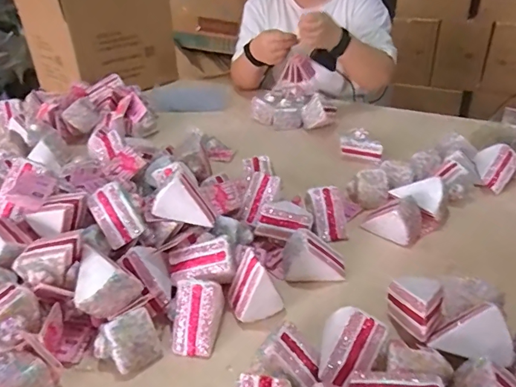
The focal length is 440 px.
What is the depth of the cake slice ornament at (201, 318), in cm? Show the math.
Opposite edges: (201, 279), (193, 356)
Actual span: about 9.8 cm
Span in the image = sqrt((201 - 193)^2 + (356 - 279)^2) = 77 px
Distance = focal length * actual span / span in the image = 440 * 9.8 / 77 = 56.0 cm
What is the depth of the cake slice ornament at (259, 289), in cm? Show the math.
Opposite edges: (245, 249), (279, 312)
Actual span: about 9.3 cm
Span in the image = sqrt((279 - 245)^2 + (312 - 249)^2) = 72 px
Distance = focal length * actual span / span in the image = 440 * 9.3 / 72 = 56.8 cm
